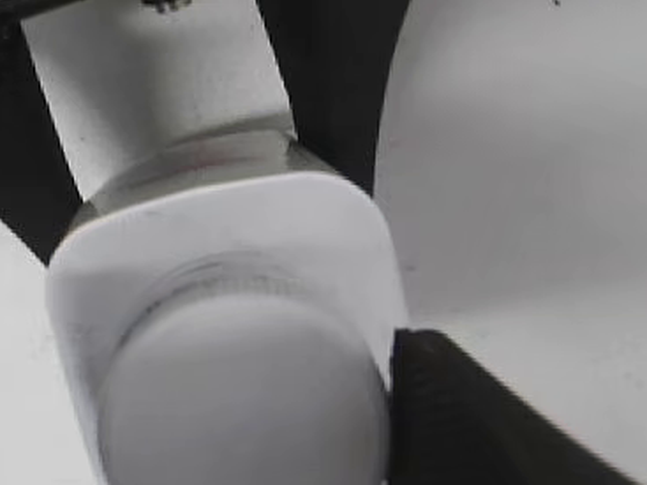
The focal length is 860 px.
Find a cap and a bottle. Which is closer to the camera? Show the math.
Cap: pixel (238, 436), depth ≈ 10.9 cm
Bottle: pixel (221, 242), depth ≈ 13.3 cm
Comparison: 10.9 < 13.3
Closer to the camera: cap
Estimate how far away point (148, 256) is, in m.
0.135
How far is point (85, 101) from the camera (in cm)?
23.2
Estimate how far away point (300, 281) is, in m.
0.120
